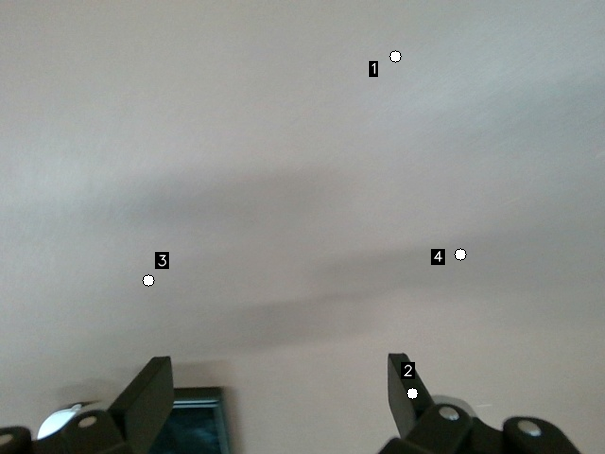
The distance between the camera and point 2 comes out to 11.8 cm.
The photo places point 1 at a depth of 21.3 cm.
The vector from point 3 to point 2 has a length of 19.9 cm.
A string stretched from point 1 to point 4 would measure 12.8 cm.
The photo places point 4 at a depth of 23.6 cm.
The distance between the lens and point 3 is 25.4 cm.
